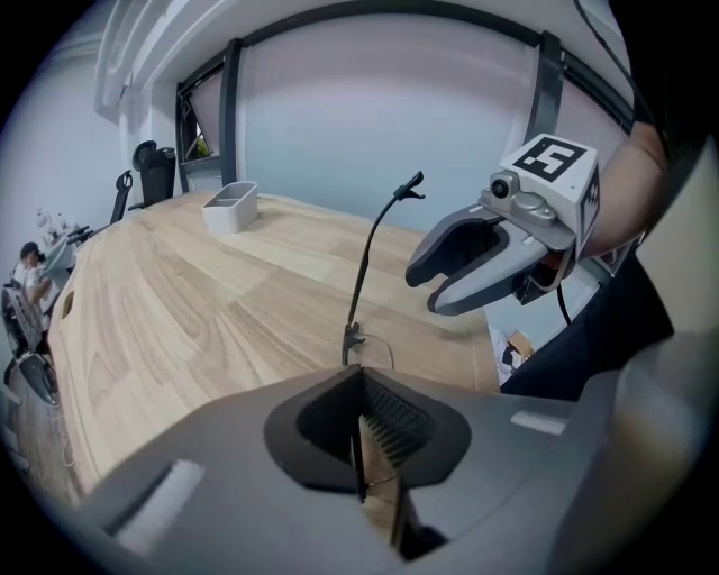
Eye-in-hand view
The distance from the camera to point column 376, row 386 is 9 centimetres.
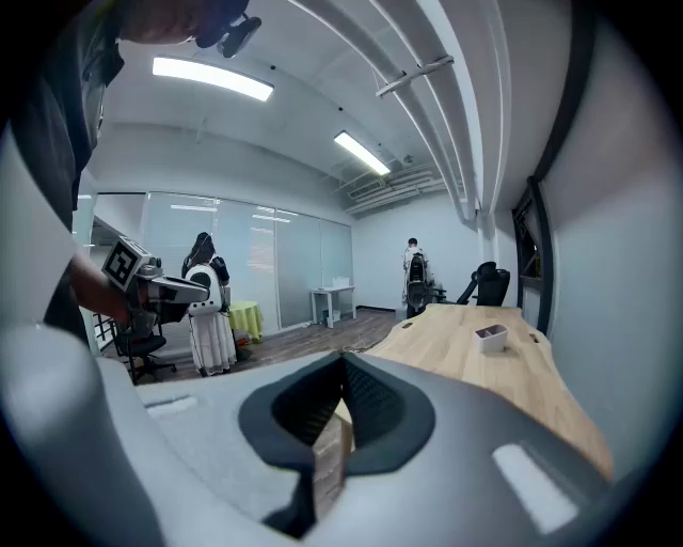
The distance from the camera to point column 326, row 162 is 312 centimetres.
